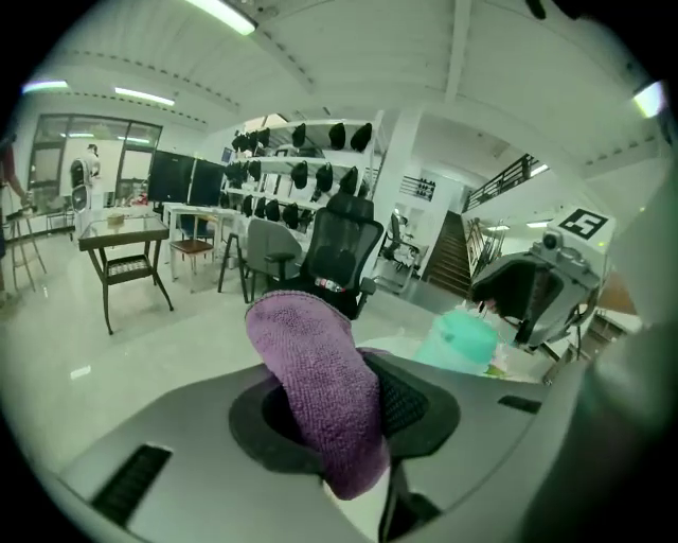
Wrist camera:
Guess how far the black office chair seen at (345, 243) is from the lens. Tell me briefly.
Looks like 1.155 m.
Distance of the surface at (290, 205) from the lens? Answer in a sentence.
It's 1.425 m away.
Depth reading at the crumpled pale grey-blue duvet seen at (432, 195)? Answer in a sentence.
This photo doesn't show any crumpled pale grey-blue duvet.
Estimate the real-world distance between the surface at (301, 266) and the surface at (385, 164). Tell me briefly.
Somewhere around 1.418 m.
